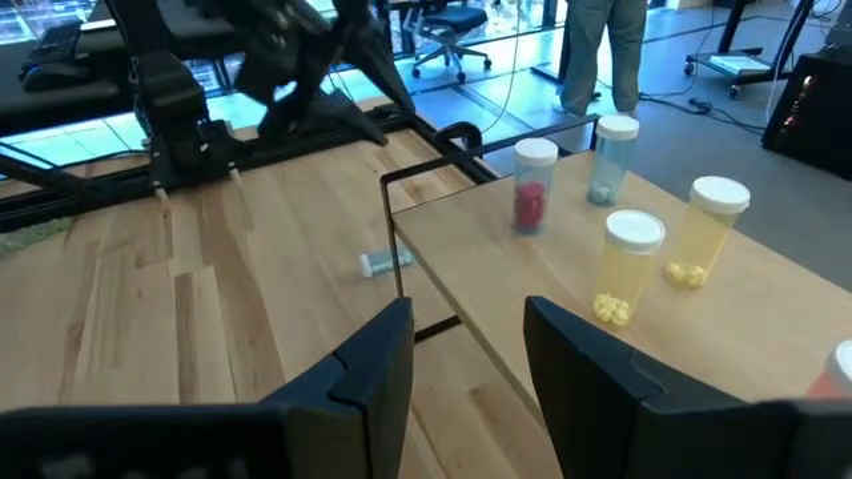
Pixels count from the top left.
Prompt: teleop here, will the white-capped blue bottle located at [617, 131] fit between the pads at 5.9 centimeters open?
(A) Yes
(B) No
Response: (A) Yes

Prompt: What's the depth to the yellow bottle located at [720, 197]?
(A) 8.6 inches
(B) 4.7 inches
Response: (A) 8.6 inches

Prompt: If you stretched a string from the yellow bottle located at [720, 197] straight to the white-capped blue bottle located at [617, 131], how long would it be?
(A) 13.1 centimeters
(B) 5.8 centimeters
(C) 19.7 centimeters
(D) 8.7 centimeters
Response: (D) 8.7 centimeters

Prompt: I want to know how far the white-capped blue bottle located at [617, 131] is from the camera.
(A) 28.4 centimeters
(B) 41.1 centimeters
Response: (A) 28.4 centimeters

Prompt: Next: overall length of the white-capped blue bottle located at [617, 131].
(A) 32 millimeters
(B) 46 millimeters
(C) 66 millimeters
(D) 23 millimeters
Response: (C) 66 millimeters

